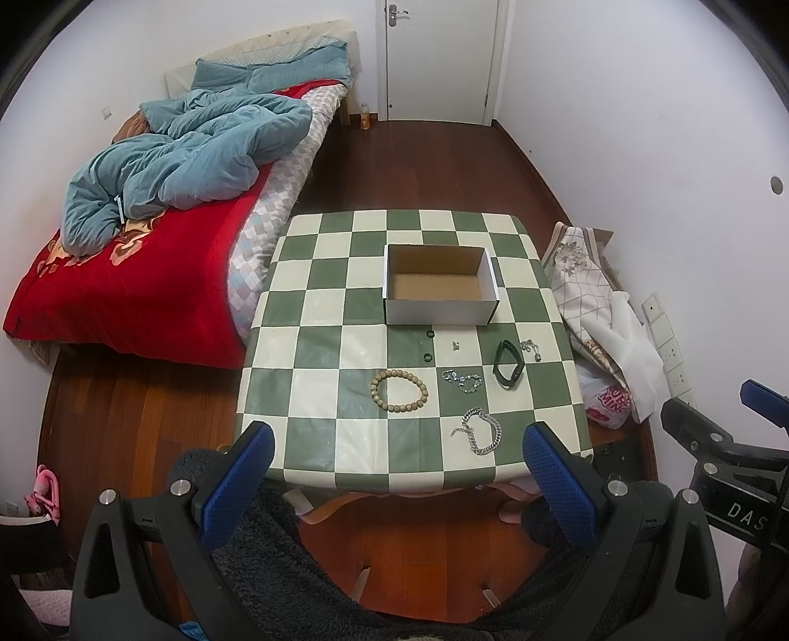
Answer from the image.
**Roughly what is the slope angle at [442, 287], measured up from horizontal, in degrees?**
1°.

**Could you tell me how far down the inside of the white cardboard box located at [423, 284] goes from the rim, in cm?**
6.8 cm.

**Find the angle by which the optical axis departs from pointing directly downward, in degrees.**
33°.

